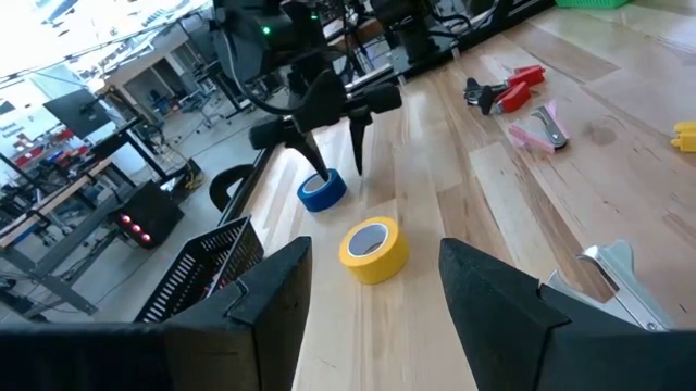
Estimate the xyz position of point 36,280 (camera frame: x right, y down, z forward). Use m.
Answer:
(-2.482, 0.646, 2.749)

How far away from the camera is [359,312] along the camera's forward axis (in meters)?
0.295

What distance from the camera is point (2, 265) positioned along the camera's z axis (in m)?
2.711

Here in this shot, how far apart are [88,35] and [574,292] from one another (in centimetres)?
531.6

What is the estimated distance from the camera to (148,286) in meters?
2.790

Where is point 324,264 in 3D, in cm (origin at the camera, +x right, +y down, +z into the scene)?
(-2.7, 6.8, 36.8)

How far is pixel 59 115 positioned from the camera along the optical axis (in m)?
3.182

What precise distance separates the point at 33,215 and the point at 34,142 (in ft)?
3.036

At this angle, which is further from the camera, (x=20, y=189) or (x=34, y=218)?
(x=20, y=189)

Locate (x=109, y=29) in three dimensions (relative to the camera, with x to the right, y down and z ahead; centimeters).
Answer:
(-284.7, -199.6, 410.2)

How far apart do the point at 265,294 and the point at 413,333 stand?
0.689ft

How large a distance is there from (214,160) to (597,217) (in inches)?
179.36

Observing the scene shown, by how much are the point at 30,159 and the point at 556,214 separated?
4.059 m

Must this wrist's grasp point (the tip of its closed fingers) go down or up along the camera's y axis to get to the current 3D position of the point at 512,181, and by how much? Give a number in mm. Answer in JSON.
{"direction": "up", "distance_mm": 35}

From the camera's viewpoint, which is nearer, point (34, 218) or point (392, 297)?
point (392, 297)

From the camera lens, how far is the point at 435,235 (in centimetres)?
32.0

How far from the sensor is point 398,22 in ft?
2.090

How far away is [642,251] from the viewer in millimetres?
216

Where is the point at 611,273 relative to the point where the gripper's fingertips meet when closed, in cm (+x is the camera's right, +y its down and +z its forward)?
(13.4, 2.2, 8.4)

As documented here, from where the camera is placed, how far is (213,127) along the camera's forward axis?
4.913 meters

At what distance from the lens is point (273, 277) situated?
7.6 centimetres

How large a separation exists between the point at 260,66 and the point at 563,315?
331mm

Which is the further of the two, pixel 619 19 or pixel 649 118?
pixel 619 19

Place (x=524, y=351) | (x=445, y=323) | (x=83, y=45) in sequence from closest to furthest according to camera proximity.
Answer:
(x=524, y=351), (x=445, y=323), (x=83, y=45)

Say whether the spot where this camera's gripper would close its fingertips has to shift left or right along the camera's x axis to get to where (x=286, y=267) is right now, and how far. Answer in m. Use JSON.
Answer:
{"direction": "left", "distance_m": 0.025}

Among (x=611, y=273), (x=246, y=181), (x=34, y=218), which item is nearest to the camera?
(x=611, y=273)

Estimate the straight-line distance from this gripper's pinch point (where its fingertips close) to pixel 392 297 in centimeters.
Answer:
19.2
